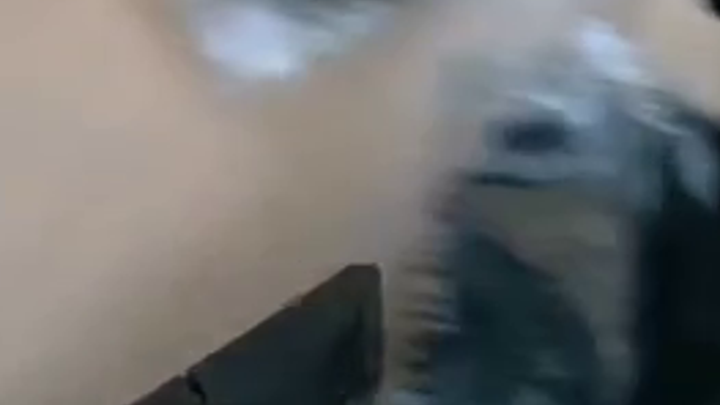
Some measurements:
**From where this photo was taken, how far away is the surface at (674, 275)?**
166 millimetres

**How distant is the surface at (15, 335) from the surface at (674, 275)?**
117 millimetres

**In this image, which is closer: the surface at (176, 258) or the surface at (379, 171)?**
The surface at (176, 258)

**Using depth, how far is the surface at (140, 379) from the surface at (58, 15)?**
45 millimetres

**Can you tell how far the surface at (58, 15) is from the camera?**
112 millimetres

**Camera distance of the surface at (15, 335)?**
101 millimetres

